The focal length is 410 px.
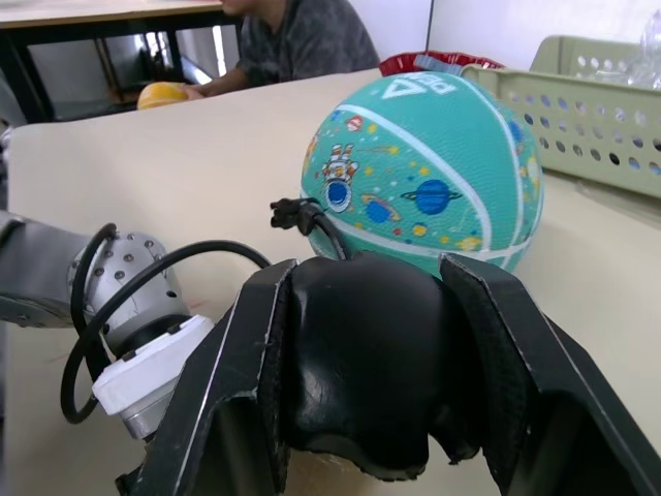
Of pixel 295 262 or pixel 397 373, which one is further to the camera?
pixel 295 262

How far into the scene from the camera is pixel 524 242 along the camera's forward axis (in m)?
0.258

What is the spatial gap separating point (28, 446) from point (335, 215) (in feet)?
0.771

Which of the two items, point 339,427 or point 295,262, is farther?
point 295,262

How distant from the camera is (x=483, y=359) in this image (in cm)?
7.0

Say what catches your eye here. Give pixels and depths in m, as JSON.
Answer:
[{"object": "black handle", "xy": [360, 351], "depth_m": 0.068}]

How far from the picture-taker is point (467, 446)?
0.066m

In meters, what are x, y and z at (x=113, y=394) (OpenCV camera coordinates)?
(-0.085, 0.058, 0.154)

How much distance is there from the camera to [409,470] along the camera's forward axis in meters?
0.062

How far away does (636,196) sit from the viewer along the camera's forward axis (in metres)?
0.453

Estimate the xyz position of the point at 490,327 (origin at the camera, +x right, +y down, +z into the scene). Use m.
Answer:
(0.027, 0.014, 0.067)

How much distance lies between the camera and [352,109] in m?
0.263

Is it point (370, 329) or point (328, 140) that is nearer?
point (370, 329)

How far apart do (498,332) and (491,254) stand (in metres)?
0.195

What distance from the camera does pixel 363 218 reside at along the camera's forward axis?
0.243 meters

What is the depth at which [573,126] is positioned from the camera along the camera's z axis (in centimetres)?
44.3

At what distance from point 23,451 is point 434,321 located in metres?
0.285
